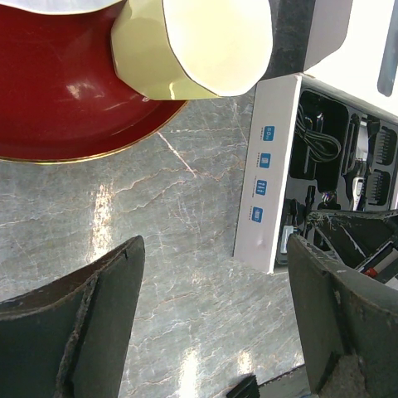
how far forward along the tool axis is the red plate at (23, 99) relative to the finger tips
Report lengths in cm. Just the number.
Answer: 12.1
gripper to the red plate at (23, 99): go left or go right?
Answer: left
